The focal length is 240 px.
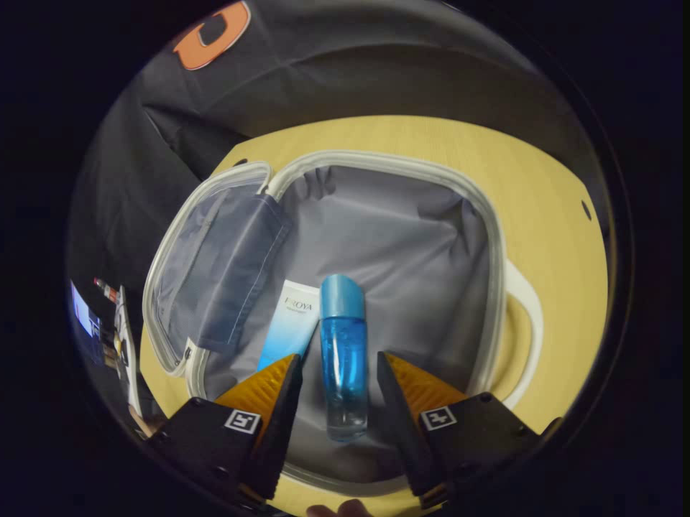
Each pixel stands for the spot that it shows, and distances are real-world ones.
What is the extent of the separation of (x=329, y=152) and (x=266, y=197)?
0.238 ft

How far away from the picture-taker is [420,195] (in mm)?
185

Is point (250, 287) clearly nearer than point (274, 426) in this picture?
No

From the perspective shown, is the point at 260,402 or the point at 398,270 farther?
the point at 398,270

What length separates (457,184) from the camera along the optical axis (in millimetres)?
155

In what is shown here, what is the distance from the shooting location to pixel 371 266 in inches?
8.00

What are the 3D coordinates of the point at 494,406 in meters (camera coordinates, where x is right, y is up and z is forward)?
(0.058, -0.060, 0.057)

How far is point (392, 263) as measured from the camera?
20.1 cm

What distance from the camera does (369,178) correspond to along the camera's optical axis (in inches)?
7.73

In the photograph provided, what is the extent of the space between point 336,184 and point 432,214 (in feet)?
0.312

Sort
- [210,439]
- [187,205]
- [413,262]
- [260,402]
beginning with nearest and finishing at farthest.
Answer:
[210,439], [260,402], [413,262], [187,205]

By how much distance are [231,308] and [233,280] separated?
0.95 inches

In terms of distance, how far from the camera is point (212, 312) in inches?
5.61

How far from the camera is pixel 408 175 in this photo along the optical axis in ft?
0.573

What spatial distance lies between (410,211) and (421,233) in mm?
24

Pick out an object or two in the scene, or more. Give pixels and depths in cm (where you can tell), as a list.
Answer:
- blue-and-white tube (291, 327)
- blue bottle (343, 352): 14.1 cm
- suitcase (497, 287)

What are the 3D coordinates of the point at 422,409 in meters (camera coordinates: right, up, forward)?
(0.032, -0.066, 0.071)

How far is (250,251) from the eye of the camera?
6.91 inches
